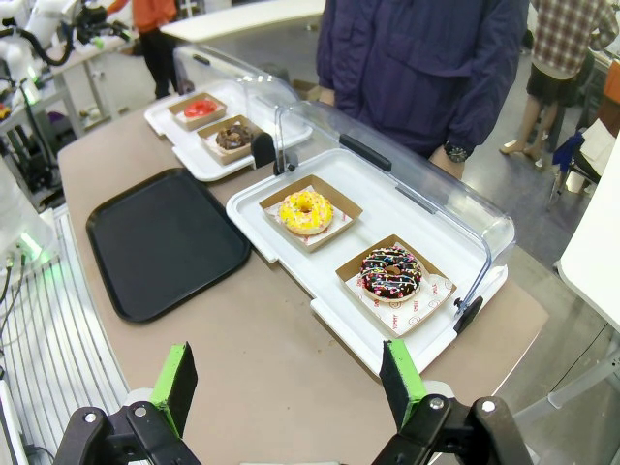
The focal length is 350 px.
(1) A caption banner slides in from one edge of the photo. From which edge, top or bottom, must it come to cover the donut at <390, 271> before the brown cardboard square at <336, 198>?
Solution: Bottom
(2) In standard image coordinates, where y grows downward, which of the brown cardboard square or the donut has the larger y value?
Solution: The donut
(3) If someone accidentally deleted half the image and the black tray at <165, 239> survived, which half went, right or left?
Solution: Right
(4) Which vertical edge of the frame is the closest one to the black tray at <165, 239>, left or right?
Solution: Left
